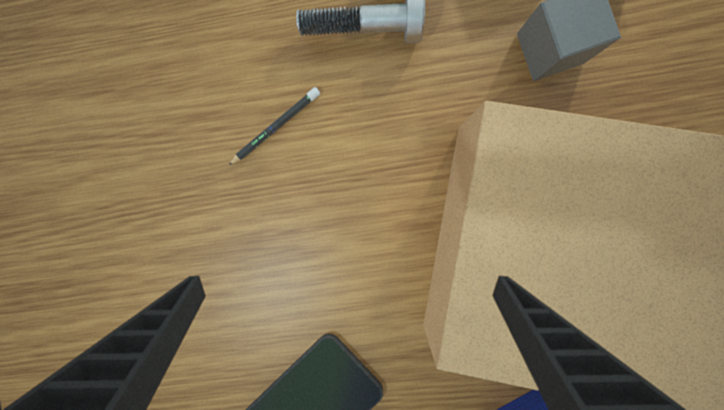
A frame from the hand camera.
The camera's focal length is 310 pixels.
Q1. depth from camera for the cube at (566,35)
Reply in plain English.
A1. From where the picture was taken, the cube at (566,35) is about 220 millimetres away.

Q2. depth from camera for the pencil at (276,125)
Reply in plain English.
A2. From where the picture was taken, the pencil at (276,125) is about 273 millimetres away.

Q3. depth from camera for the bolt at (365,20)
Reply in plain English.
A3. From where the picture was taken, the bolt at (365,20) is about 247 millimetres away.

